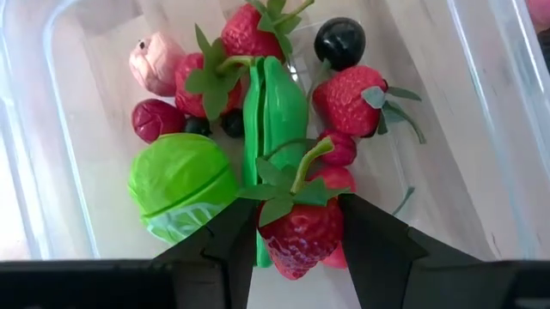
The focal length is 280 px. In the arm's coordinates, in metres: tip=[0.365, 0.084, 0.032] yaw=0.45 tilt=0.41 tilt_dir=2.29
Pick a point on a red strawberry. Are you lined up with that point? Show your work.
Red strawberry: pixel (296, 236)
Where the gripper would land: (302, 205)
Gap right in the picture ≈ -0.002 m
Gap up in the picture ≈ -0.008 m
Picture right, in the arm's axes = (cos(yaw), sin(yaw)) = (cos(0.45), sin(0.45)) = (0.900, 0.435)
Picture up, in the arm's axes = (-sin(yaw), cos(yaw)) = (-0.435, 0.900)
Move = gap right × picture right + gap up × picture up = -0.002 × (0.900, 0.435) + (-0.008) × (-0.435, 0.900) = (0.002, -0.008) m
Goal = tip + move = (0.365, 0.084) + (0.002, -0.008) = (0.367, 0.076) m
Length of the move = √(0.002² + (-0.008)²) = 0.008 m
Lined up (within 0.02 m)? 0.008 < 0.02, so yes
